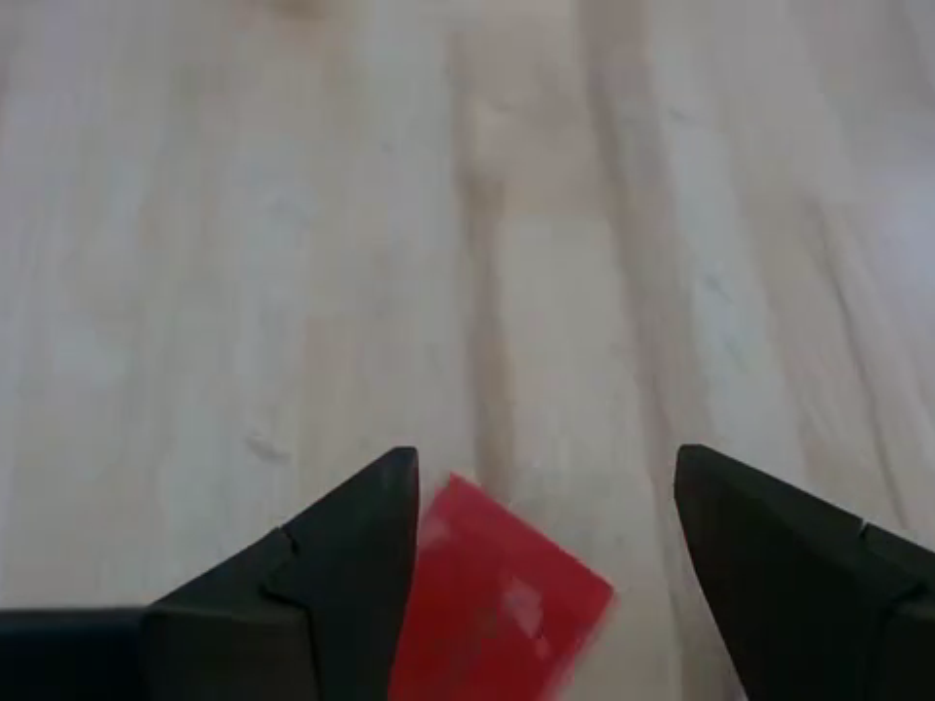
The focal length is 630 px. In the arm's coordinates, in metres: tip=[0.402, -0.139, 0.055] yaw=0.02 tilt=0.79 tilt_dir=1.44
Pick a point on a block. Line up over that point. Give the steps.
Block: pixel (495, 596)
Going straight down, the gripper lands at: (512, 505)
Offset right in the image ≈ -0.004 m
Offset up in the image ≈ -0.019 m
Image right, in the arm's axes = (cos(yaw), sin(yaw)) = (cos(0.02), sin(0.02)) = (1.000, 0.020)
Image up, in the arm's axes = (-sin(yaw), cos(yaw)) = (-0.020, 1.000)
Move = offset right × image right + offset up × image up = -0.004 × (1.000, 0.020) + (-0.019) × (-0.020, 1.000) = (-0.004, -0.019) m
New position = tip + move = (0.402, -0.139) + (-0.004, -0.019) = (0.398, -0.158) m
Distance to move = √((-0.004)² + (-0.019)²) = 0.019 m
Already lined up (within 0.02 m)? 0.019 < 0.02, so yes
